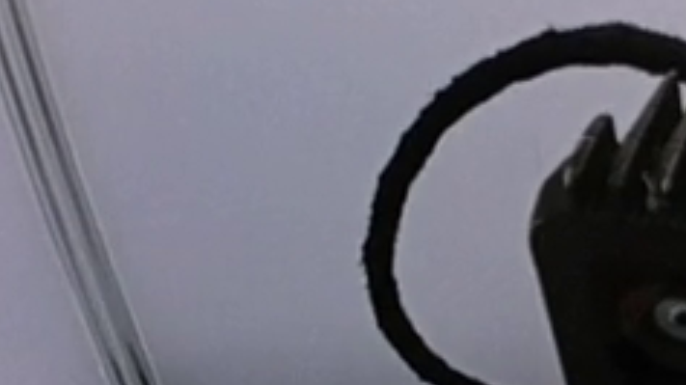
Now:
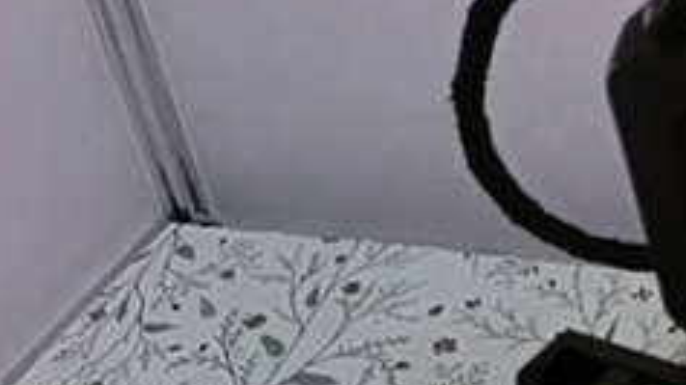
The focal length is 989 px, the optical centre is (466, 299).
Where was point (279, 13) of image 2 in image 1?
[220, 204]
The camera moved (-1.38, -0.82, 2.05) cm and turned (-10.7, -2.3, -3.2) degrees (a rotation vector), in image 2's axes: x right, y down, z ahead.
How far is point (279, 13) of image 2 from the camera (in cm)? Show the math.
In image 1: (220, 204)
Lens distortion: too large to triangulate
Depth by eye ≈ 74.6 cm
